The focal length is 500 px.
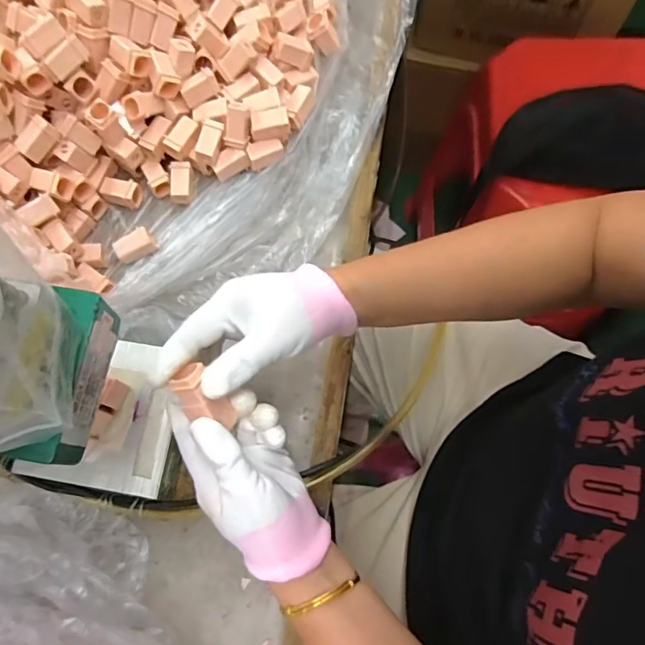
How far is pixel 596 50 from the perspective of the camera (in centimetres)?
76.4

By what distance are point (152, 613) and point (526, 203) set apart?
66.5cm

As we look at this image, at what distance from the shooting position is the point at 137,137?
487 millimetres

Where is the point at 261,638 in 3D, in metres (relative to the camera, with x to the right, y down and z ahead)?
(-0.051, 0.261, 0.378)

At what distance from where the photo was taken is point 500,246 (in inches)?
14.32

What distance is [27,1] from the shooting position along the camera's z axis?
18.43 inches

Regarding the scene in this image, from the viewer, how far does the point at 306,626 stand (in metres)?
0.300

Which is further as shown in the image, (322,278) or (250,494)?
(322,278)

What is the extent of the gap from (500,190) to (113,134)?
0.503m

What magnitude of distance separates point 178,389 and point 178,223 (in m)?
0.240

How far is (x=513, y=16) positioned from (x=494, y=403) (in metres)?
0.709

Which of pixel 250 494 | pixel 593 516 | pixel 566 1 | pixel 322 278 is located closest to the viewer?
pixel 593 516

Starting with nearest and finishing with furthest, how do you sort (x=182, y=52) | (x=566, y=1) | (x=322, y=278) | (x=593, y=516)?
1. (x=593, y=516)
2. (x=322, y=278)
3. (x=182, y=52)
4. (x=566, y=1)

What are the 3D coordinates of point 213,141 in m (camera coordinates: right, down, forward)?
(-0.105, -0.168, 0.487)

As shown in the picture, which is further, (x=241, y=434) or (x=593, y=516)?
(x=241, y=434)

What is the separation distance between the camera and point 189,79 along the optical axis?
488 millimetres

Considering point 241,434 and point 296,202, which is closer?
point 241,434

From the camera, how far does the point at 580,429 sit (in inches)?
11.25

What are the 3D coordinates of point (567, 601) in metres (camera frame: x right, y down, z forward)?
(0.119, 0.136, 0.232)

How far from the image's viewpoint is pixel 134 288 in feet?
1.496

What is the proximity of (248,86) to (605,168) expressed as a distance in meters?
0.471

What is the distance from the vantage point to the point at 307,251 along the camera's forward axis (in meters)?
0.471

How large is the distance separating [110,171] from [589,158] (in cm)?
58.4
